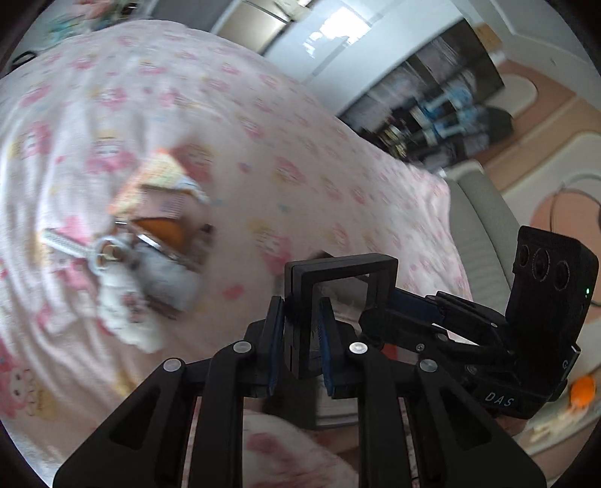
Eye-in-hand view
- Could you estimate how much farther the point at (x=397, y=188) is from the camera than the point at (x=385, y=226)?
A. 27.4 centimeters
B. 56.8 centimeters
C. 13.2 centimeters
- A. 27.4 centimeters
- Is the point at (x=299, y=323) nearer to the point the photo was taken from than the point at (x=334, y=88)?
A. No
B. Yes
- B. Yes
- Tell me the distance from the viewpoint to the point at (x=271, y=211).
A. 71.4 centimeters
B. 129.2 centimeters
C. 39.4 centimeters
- C. 39.4 centimeters
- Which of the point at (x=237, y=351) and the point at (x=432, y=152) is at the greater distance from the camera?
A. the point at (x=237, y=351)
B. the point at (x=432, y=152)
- B. the point at (x=432, y=152)
